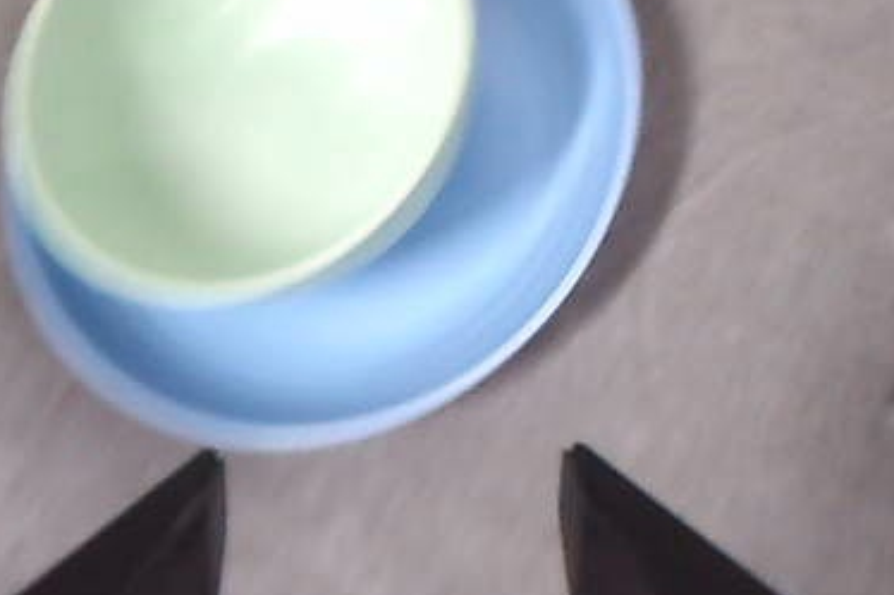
Input: How far is the green bowl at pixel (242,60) displaced sideways from the gripper fingers, in mm?
Output: Left 48 millimeters
Input: Measured only along the gripper's pointing direction, how far away from the fingertips is the green bowl, in mm?
Output: 247 millimeters
Input: If I'm looking through this camera, how far away is the blue plate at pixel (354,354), in mm?
Output: 316 millimeters
Input: From the jaws, how far left or right is the blue plate, in mm?
Output: Left 10 millimeters
